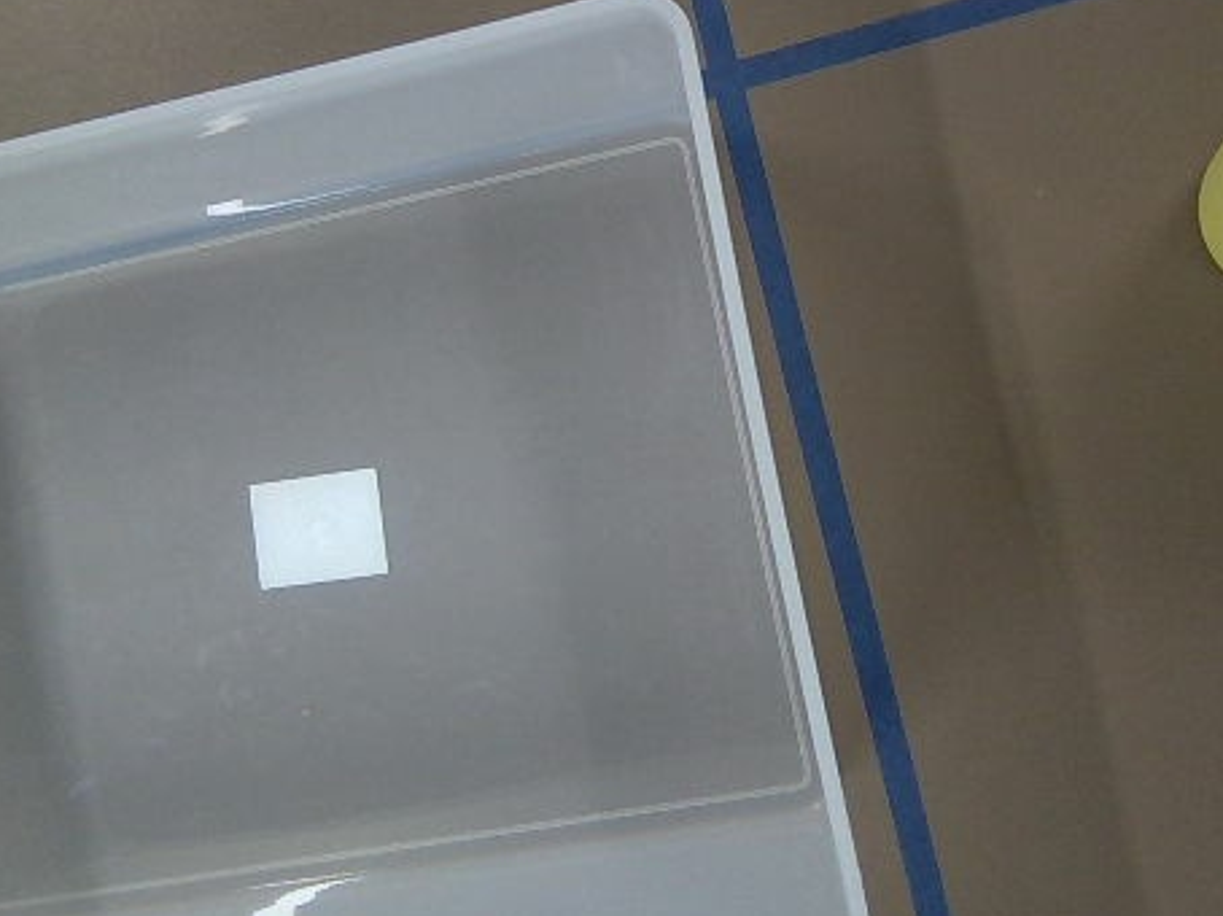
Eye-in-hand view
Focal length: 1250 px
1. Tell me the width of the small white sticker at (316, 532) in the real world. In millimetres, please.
~44 millimetres
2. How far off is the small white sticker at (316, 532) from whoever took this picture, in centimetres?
~41.3 centimetres
